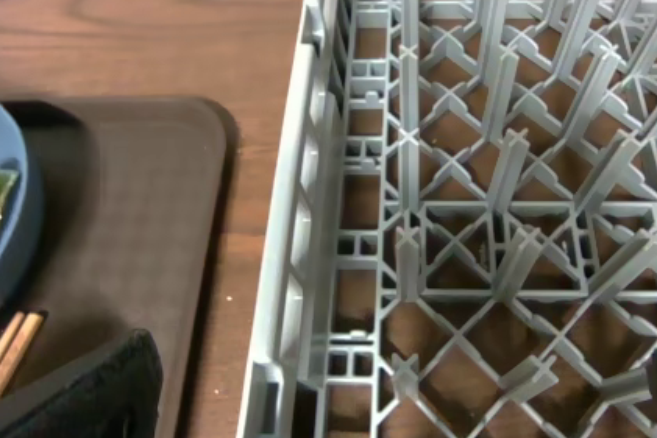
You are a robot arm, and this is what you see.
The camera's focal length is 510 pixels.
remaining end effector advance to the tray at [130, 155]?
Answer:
25.2 centimetres
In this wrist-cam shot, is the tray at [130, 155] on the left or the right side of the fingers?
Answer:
left
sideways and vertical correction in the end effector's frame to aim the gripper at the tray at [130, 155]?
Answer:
18.6 centimetres left, 5.3 centimetres down
